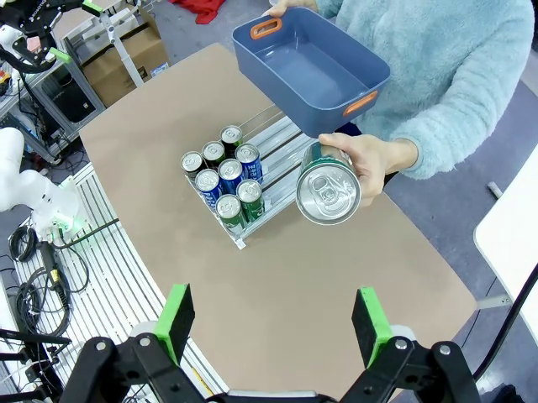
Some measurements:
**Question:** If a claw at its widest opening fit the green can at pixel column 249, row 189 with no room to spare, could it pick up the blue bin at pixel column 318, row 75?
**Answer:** No

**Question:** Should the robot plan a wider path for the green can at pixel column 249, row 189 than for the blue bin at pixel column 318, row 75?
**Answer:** No

